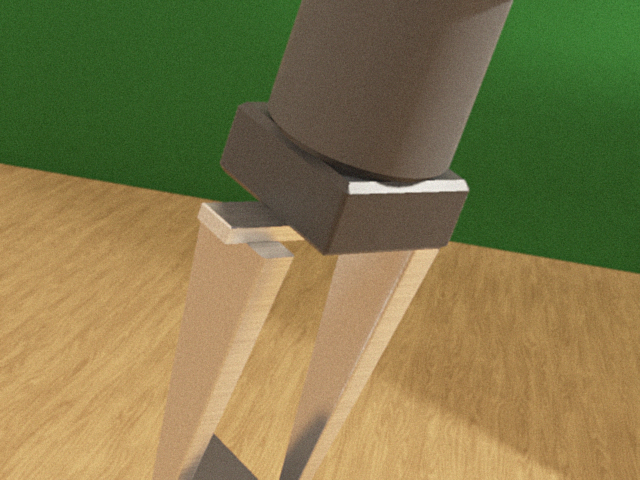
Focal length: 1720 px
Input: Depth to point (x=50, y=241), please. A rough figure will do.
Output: 2.8m
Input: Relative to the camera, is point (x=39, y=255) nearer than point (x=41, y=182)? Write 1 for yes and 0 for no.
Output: 1
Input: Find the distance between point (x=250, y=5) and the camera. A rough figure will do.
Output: 3.3m
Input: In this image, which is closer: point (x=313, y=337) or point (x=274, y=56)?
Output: point (x=313, y=337)
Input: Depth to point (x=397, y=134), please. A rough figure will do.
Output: 0.5m
